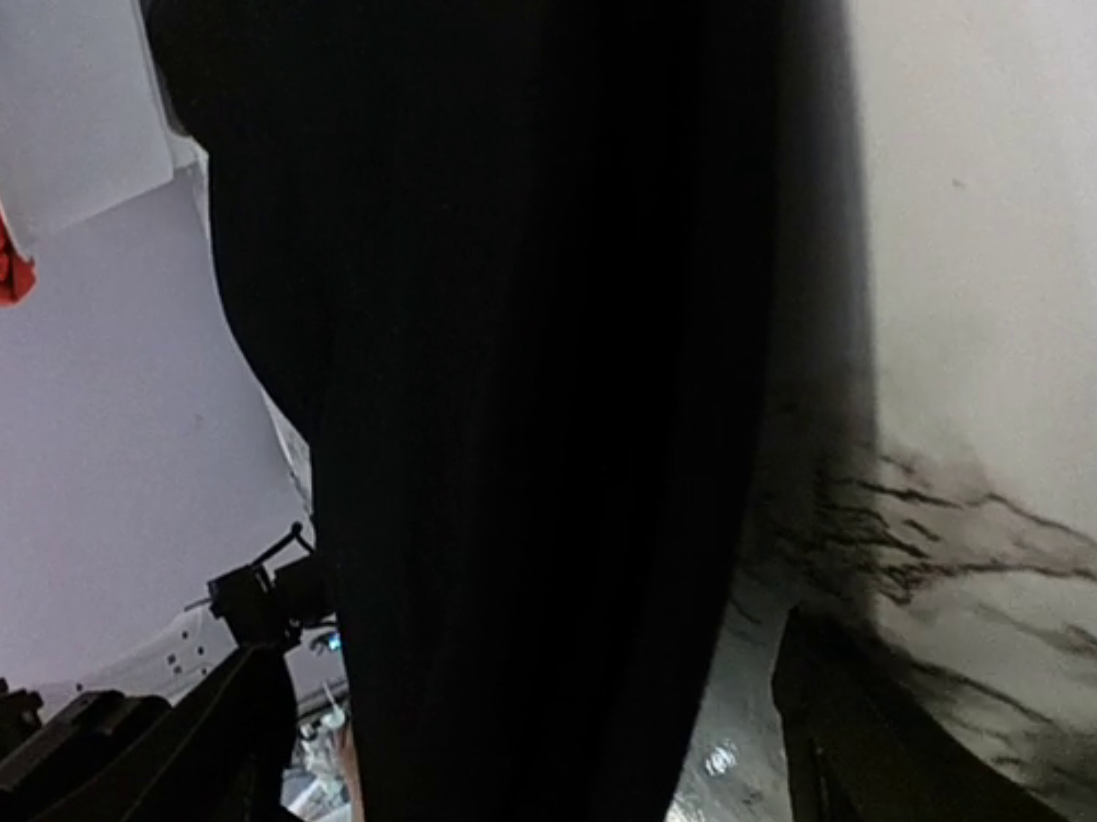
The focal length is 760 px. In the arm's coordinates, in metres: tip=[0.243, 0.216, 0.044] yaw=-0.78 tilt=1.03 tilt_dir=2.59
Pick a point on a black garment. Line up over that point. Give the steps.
Black garment: pixel (464, 23)
Where the gripper would land: (529, 686)
Error right in the image ≈ -0.047 m
Error up in the image ≈ 0.072 m
Image right, in the arm's axes = (cos(yaw), sin(yaw)) = (cos(-0.78), sin(-0.78)) = (0.711, -0.703)
Image up, in the arm's axes = (-sin(yaw), cos(yaw)) = (0.703, 0.711)
Move = error right × image right + error up × image up = -0.047 × (0.711, -0.703) + 0.072 × (0.703, 0.711) = (0.017, 0.084) m
New position = tip + move = (0.243, 0.216) + (0.017, 0.084) = (0.260, 0.300) m
Length of the move = √(0.017² + 0.084²) = 0.086 m
Lined up before moving (within 0.02 m)? 0.086 ≥ 0.02, so no
